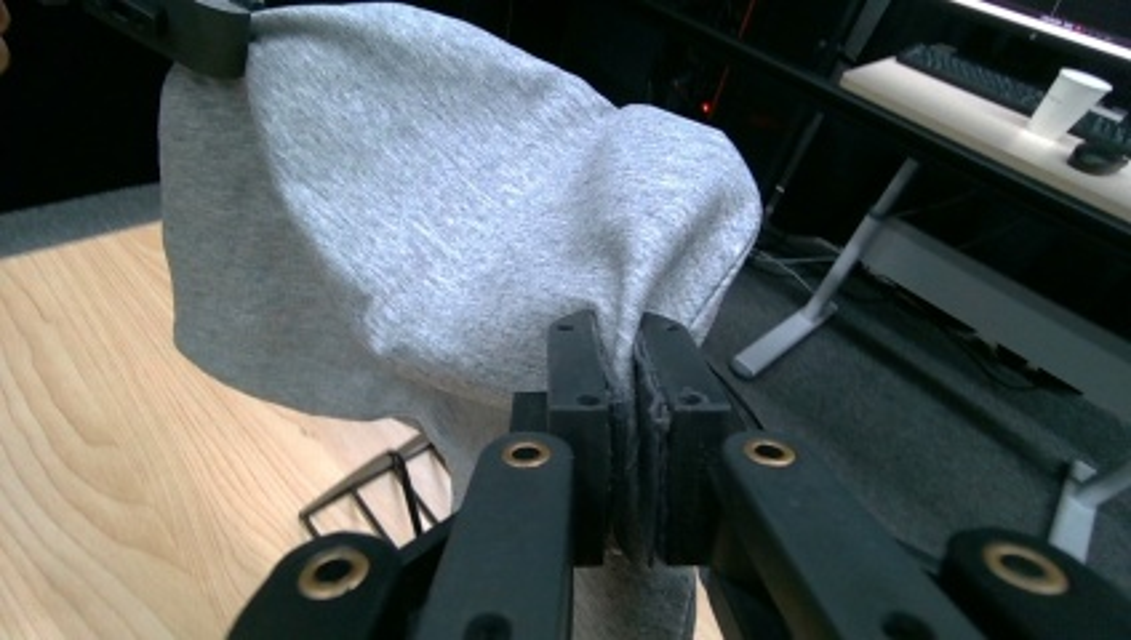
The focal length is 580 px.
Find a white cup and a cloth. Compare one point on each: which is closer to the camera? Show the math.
White cup: at (1070, 102), depth ≈ 95.1 cm
Cloth: at (425, 228), depth ≈ 16.8 cm
Compare the depths: 16.8 < 95.1
Answer: cloth
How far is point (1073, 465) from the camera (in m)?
1.467
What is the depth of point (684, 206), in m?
0.126
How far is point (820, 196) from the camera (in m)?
1.923
